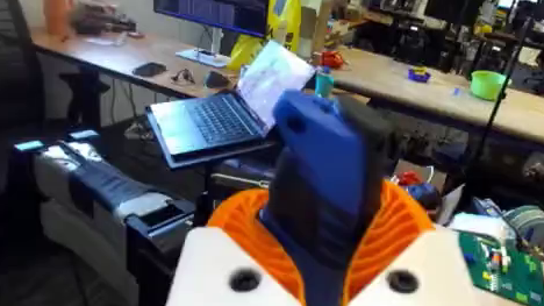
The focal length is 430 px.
Question: What depth does the camera see the spot at pixel (1, 0) at?
Answer: Roughly 1.9 metres

Question: I'd like to know which is nearer the camera: the spot at pixel (455, 49) or the spot at pixel (148, 85).
Answer: The spot at pixel (148, 85)

Question: Depth of the spot at pixel (450, 154) minus depth of the spot at pixel (191, 0)?
Answer: Roughly 0.7 metres

